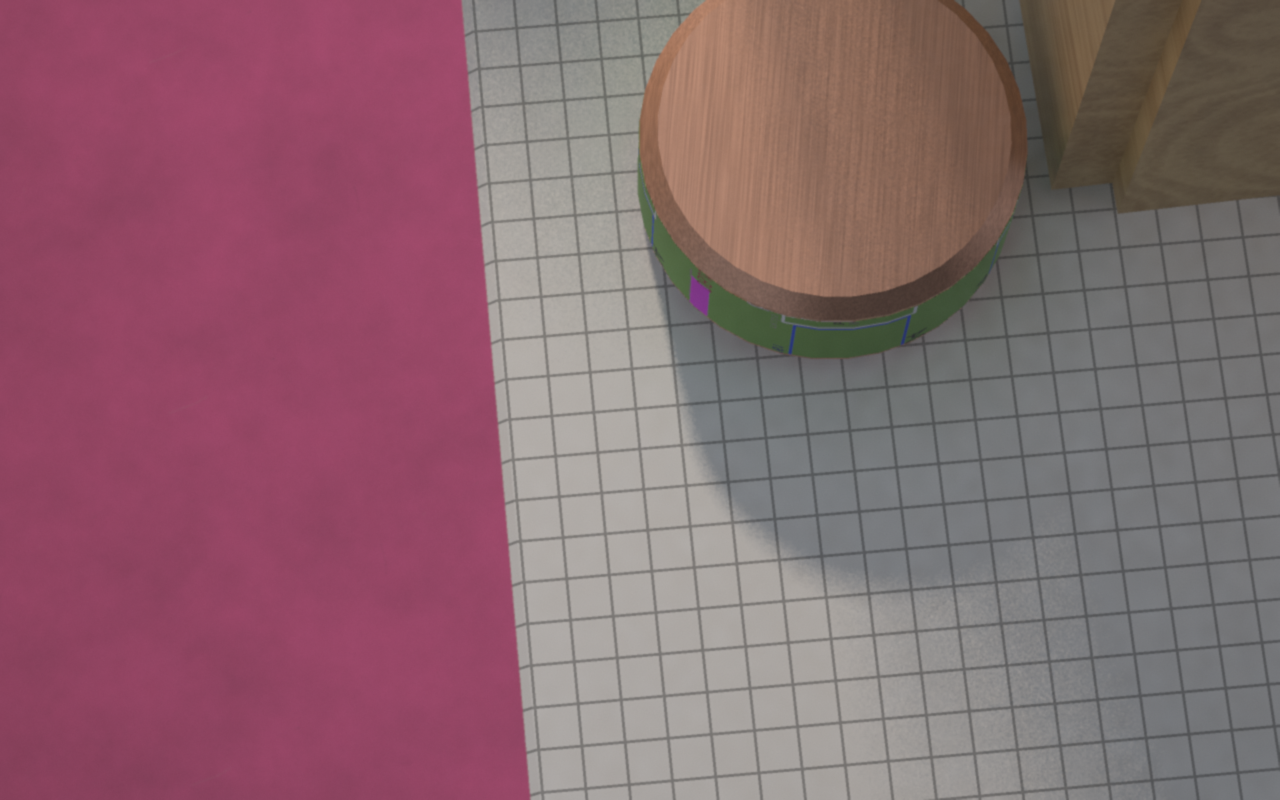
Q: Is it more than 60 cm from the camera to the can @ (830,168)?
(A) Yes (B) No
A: (A)
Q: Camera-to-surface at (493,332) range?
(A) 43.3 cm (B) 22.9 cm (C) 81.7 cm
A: (C)
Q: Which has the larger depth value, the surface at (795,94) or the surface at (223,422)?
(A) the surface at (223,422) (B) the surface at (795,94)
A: (A)
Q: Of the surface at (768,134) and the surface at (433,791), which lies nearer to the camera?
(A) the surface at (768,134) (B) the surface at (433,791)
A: (A)
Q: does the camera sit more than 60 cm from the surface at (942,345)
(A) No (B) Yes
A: (B)
